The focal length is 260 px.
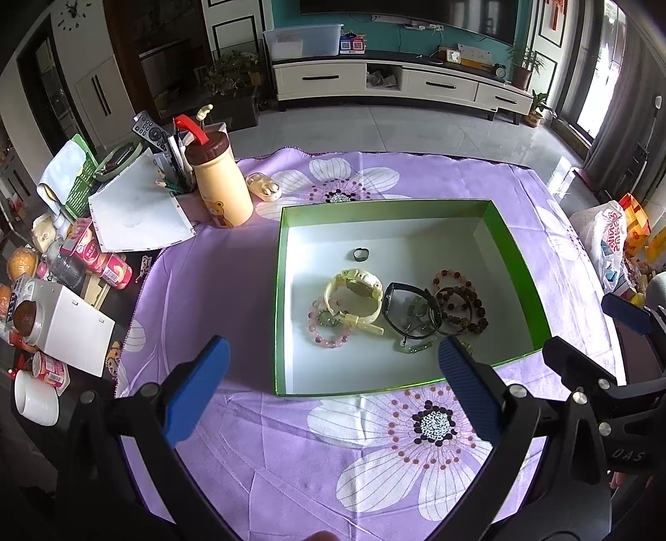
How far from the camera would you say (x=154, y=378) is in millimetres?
242

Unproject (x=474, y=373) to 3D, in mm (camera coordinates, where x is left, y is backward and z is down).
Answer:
(-51, -76, 40)

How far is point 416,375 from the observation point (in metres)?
0.248

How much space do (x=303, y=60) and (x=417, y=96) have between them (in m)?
0.827

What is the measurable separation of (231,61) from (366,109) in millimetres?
1026

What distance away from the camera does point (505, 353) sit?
0.807 feet

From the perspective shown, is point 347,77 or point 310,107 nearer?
point 347,77

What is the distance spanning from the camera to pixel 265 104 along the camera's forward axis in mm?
1554

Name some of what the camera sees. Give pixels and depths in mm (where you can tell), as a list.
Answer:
- shallow box [516, 254]: 249 mm
- cream bottle [221, 183]: 312 mm
- small dark ring [361, 254]
- pink bead bracelet [329, 331]
- purple flowered cloth [258, 479]
- black watch [410, 308]: 291 mm

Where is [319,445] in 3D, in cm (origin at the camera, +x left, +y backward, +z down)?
(1.4, -21.1, 18.4)

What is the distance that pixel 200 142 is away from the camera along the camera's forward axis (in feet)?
0.897

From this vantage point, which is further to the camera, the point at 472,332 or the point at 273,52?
the point at 273,52

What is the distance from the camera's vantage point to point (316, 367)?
25.8 cm

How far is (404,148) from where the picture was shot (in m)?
1.277

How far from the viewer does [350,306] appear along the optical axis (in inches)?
11.59

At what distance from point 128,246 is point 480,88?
2.160 meters

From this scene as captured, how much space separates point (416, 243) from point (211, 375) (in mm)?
312

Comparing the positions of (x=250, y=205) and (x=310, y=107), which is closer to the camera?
(x=250, y=205)
